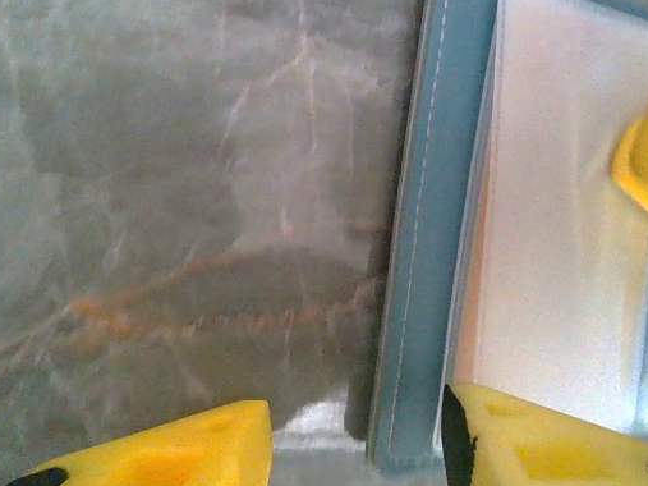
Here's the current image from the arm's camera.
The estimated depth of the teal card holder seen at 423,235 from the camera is 0.103 m.
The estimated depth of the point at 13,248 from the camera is 0.080 m.
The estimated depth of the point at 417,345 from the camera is 0.108 m.
